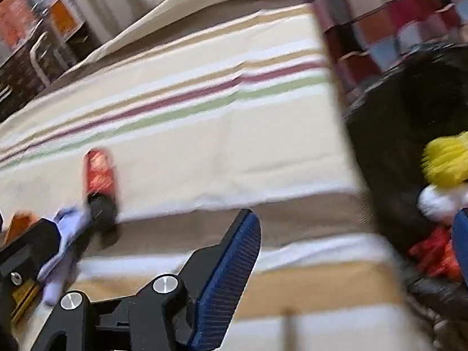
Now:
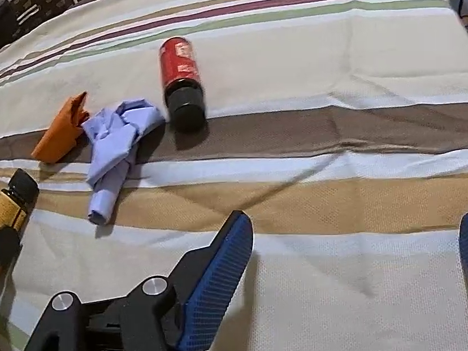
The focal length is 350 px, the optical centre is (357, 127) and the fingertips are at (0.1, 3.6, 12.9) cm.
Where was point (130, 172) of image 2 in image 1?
[71, 267]
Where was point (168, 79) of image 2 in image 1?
[87, 191]
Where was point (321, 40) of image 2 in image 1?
[206, 138]
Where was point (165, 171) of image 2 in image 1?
[93, 266]
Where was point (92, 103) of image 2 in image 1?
[45, 205]
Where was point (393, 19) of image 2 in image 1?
[268, 108]
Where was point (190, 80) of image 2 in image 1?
[100, 192]
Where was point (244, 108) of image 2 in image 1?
[142, 212]
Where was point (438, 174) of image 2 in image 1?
[273, 269]
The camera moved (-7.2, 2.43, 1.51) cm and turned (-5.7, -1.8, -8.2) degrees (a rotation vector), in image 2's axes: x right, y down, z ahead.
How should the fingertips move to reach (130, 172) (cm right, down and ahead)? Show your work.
Same point in image 1: (71, 267)
Lens distortion: too large to triangulate
Depth ≈ 15.2 cm
Right of the camera ≈ -11.8 cm
Down from the camera ≈ 2.3 cm
Offset = (right, down, depth) - fingertips = (-11.8, 2.3, 15.2) - (0.1, 3.6, 12.9) = (-11.9, -1.3, 2.3) cm
Between the fingers? no
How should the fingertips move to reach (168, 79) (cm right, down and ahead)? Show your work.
Same point in image 1: (87, 191)
Lens distortion: too large to triangulate
Depth ≈ 16.4 cm
Right of the camera ≈ -10.0 cm
Down from the camera ≈ -2.5 cm
Offset = (right, down, depth) - fingertips = (-10.0, -2.5, 16.4) - (0.1, 3.6, 12.9) = (-10.1, -6.1, 3.5) cm
Between the fingers? no
